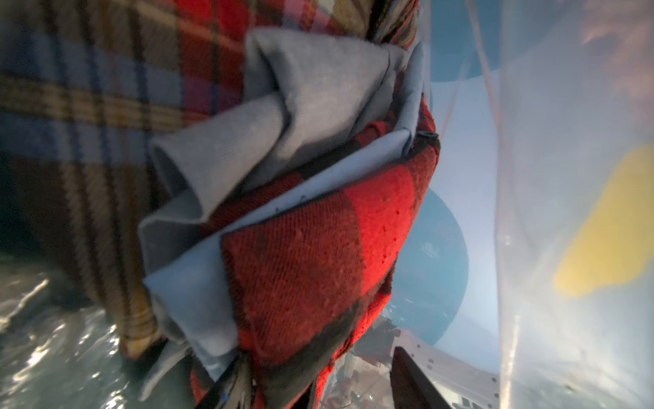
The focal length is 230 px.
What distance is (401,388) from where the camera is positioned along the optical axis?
0.082m

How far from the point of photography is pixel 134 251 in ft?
0.221

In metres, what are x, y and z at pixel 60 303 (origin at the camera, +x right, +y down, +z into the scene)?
(-0.083, 0.028, 0.071)

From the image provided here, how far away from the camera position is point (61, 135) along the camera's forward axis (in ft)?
0.156

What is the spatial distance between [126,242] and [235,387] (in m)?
0.055

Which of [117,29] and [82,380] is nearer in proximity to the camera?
[117,29]

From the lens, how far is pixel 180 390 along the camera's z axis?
5.08 inches

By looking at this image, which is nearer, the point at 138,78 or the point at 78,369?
the point at 138,78

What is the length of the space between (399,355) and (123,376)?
0.380 ft

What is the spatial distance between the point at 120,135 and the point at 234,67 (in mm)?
31

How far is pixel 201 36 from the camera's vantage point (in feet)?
0.178

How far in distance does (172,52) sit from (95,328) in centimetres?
9.3

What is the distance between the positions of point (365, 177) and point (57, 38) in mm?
82

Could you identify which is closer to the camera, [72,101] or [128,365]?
[72,101]

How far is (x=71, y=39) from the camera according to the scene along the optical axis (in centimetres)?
4.3

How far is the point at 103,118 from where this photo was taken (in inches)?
2.00

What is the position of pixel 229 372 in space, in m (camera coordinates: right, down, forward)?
(-0.032, 0.051, 0.076)

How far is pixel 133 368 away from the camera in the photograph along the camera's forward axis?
10.0cm

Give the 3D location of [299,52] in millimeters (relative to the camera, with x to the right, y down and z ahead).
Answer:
(-7, -39, 61)

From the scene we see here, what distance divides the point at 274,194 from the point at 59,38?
0.054 meters

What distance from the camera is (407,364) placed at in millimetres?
81
